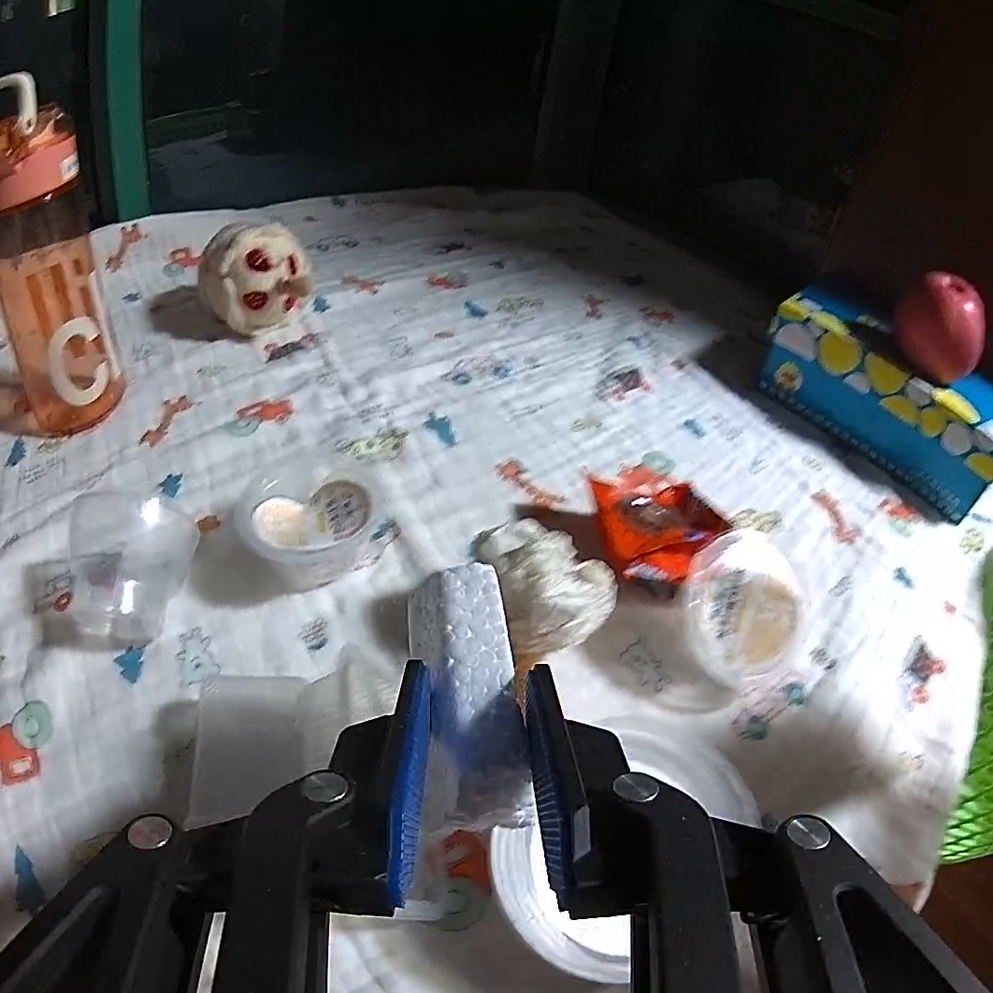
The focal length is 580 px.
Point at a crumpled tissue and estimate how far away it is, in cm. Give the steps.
Location: (554, 583)
Endpoints: (524, 515), (575, 644)
Apparent span = √((575 - 524)² + (644 - 515)²) = 139 px
Real span ≈ 5.5 cm
Depth = focal length × real span / apparent span = 580 × 5.5 / 139 = 22.9 cm
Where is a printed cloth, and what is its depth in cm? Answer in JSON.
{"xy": [381, 368], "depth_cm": 38.4}
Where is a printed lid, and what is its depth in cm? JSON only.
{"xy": [745, 611], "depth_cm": 23.6}
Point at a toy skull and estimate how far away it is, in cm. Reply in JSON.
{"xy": [259, 275], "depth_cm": 35.9}
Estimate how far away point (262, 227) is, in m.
0.355
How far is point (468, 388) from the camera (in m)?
0.379
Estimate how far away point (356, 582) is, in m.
0.265
